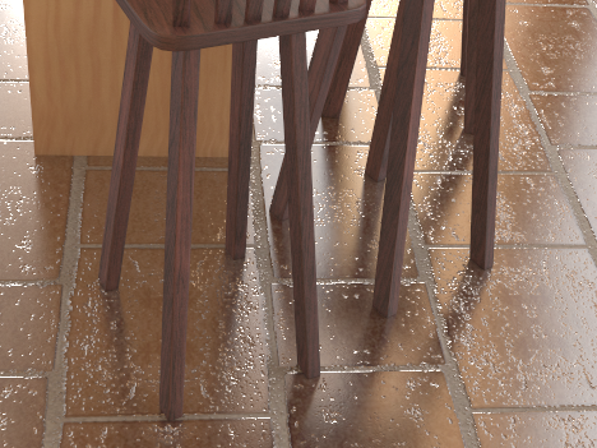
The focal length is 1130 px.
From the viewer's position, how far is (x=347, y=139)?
9.98ft

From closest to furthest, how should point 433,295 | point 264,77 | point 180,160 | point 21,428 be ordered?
1. point 180,160
2. point 21,428
3. point 433,295
4. point 264,77

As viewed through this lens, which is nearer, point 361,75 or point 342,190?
point 342,190

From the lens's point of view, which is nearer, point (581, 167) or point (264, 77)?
point (581, 167)

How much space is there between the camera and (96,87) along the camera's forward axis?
9.08 feet

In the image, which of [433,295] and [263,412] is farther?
[433,295]

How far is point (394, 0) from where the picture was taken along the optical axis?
3.68m

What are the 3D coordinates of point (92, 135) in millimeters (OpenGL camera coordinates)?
(-517, 221, -2855)

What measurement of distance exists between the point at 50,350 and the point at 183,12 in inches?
36.6

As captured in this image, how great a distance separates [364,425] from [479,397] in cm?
26

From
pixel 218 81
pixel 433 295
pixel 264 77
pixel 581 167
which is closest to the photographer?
pixel 433 295

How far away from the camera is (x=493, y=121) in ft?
7.99

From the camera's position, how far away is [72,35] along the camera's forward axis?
8.76ft

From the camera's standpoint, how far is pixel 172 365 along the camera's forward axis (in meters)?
2.17

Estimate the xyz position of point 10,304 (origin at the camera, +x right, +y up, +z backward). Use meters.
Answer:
(-0.62, -0.17, -2.46)

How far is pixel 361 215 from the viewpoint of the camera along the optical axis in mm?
2793

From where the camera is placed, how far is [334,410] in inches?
90.3

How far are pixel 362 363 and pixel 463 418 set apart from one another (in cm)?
24

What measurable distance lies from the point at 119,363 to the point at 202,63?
80cm

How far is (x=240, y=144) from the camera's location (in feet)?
7.72

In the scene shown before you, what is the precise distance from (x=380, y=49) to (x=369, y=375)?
1359 mm

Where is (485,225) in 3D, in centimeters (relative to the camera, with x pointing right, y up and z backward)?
(43, 0, -259)

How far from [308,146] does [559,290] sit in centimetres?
88
